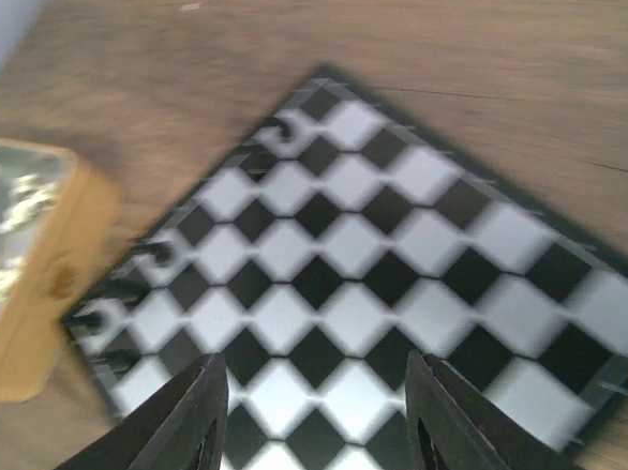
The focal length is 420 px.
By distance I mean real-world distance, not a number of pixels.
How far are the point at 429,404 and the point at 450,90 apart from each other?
269 millimetres

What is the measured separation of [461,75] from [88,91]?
13.68 inches

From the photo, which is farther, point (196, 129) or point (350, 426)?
point (196, 129)

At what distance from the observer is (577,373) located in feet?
0.683

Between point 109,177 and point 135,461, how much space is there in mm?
349

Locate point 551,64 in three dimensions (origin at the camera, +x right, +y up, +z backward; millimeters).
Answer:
(165, 118, -287)

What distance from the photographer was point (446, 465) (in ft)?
0.254

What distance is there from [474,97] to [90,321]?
1.027ft

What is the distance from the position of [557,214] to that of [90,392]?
326 millimetres

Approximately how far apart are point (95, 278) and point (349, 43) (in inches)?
10.99

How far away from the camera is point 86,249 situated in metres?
0.318

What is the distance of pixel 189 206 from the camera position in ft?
1.002

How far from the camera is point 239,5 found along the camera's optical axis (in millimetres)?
392

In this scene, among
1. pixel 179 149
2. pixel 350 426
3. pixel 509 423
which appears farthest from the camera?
pixel 179 149

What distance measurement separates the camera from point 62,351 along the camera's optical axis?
12.20 inches

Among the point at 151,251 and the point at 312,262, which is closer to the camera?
the point at 312,262

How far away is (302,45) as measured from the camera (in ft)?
1.160

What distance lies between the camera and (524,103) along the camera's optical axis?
283 mm

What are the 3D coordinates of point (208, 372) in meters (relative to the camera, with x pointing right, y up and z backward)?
(-0.022, -0.029, -0.087)

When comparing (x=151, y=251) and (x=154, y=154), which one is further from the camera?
(x=154, y=154)

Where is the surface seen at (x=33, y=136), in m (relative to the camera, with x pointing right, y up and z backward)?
(-0.277, 0.097, -0.404)

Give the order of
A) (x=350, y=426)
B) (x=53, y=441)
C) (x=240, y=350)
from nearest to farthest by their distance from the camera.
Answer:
(x=350, y=426) < (x=240, y=350) < (x=53, y=441)

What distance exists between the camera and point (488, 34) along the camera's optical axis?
30.9 centimetres
